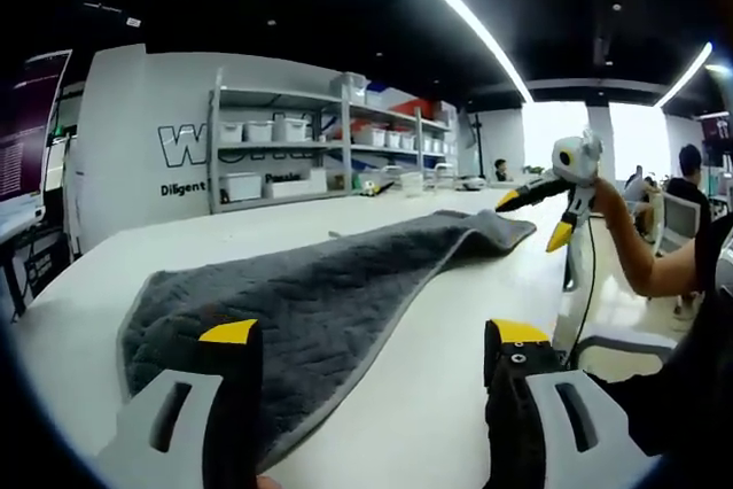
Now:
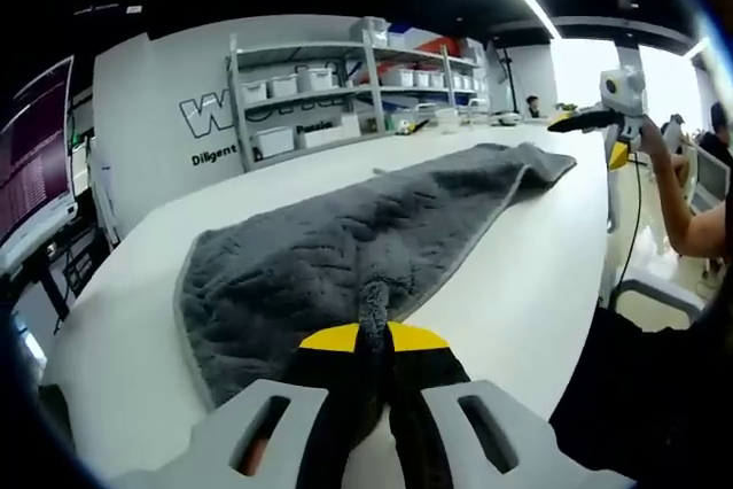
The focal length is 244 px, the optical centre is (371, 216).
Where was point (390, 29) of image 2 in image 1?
[369, 87]
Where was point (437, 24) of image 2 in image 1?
[414, 85]
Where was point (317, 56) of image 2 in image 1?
[295, 106]
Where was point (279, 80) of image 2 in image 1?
[255, 125]
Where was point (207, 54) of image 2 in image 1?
[192, 84]
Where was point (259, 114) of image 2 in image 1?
[232, 155]
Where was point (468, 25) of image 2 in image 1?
[444, 88]
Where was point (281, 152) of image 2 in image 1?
[247, 198]
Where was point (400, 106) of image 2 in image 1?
[369, 165]
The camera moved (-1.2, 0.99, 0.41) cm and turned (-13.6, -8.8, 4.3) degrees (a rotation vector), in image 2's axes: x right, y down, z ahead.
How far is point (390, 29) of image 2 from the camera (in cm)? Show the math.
Match in image 1: (369, 87)
Lens distortion: too large to triangulate
Estimated depth ≈ 321.1 cm
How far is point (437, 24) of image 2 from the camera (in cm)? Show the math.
Match in image 1: (414, 85)
Lens distortion: too large to triangulate
Estimated depth ≈ 341.2 cm
